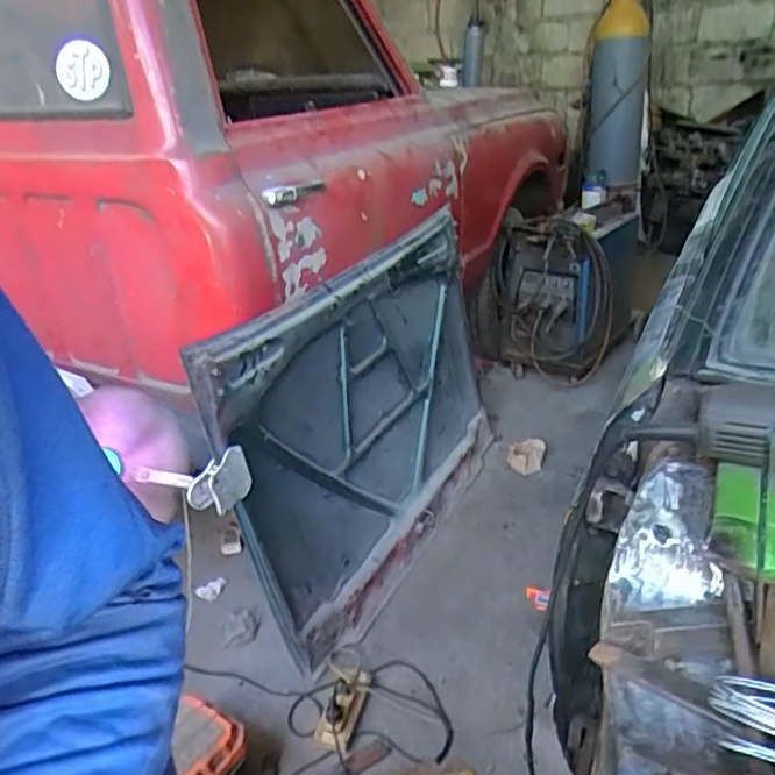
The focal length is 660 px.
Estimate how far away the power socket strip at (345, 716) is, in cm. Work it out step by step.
Edges: (361, 669), (329, 750)
Actual size ~ 19.7 cm
Size in the image = sqrt((361 - 329)**2 + (750 - 669)**2) = 87 px
Depth = focal length * actual size / size in the image = 660 * 19.7 / 87 = 149.4 cm
